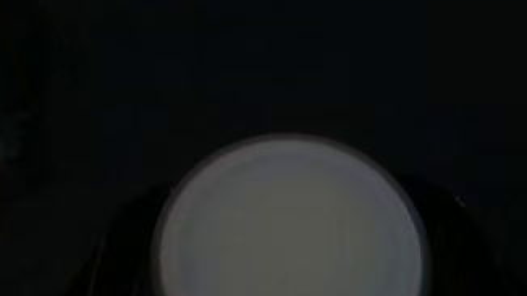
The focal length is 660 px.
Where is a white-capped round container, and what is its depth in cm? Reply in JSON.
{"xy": [290, 251], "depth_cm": 7.6}
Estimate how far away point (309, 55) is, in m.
0.608
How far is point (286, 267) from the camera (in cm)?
7.5
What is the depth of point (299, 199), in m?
0.080
